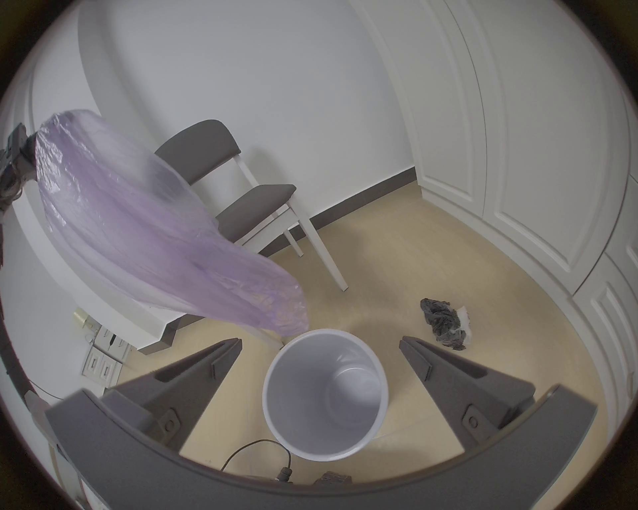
I want to know how far pixel 424,157 is from the camera. Roughly 61.7 centimeters.
is pixel 327,156 further away than 200 centimeters from cam
Write 1 for yes and 0 for no. 0
depth of pixel 347,372 Roughly 43.6 centimeters.
Estimate how far from the lens pixel 433,320 is. Roughly 32.9 centimeters.
What's the z-distance of pixel 425,315 from the camera? Roughly 32.3 centimeters.
Depth to pixel 387,260, please. Roughly 66.8 centimeters.
